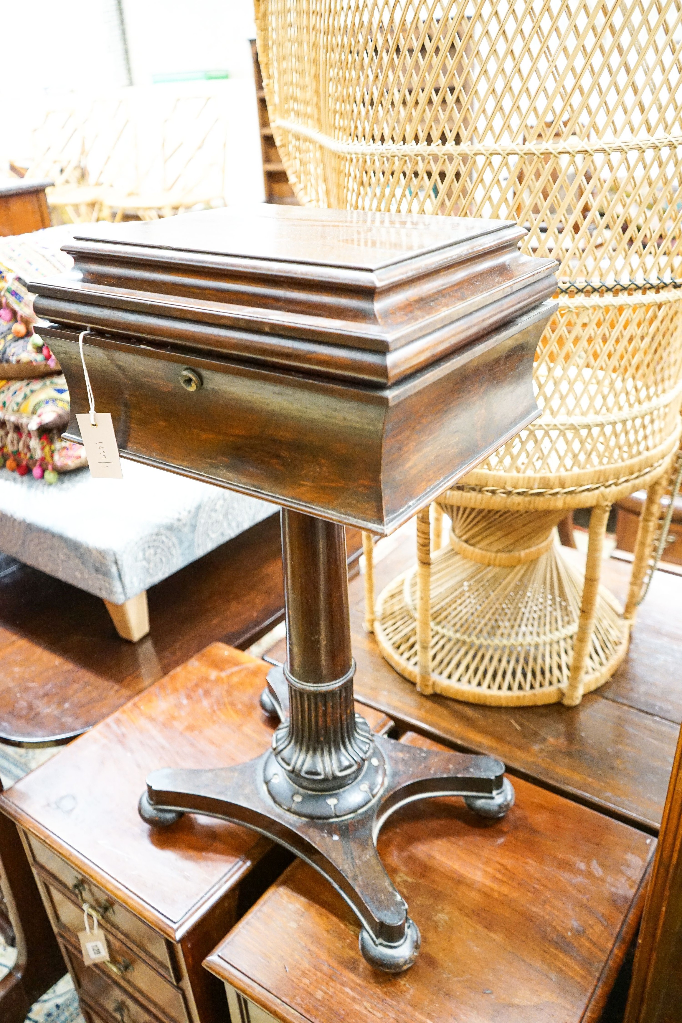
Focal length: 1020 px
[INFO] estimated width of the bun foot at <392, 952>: 0.059 m
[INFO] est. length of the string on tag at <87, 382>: 0.091 m
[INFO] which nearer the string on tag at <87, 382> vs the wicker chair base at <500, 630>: The string on tag
